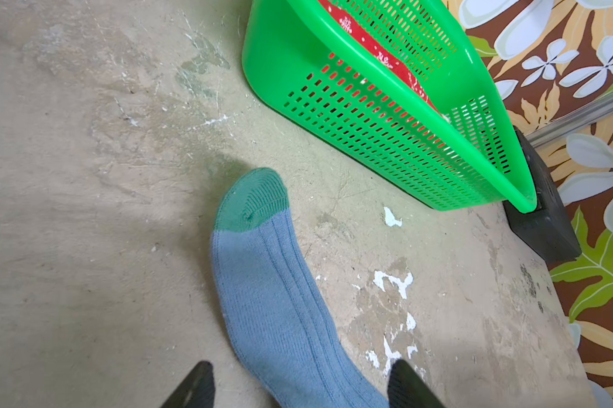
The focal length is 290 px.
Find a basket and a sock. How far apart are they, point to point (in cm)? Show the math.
Basket: pixel (401, 7), depth ≈ 37.5 cm
Sock: pixel (279, 321), depth ≈ 17.1 cm
Gap across the image ≈ 33.5 cm
Depth gap = 37.5 − 17.1 = 20.4 cm
Straight-line distance = √(gap across the image² + depth gap²) = √(33.5² + 20.4²) = 39.2 cm
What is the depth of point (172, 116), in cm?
19.0
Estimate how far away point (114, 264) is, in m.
0.142
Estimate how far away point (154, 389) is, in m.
0.134
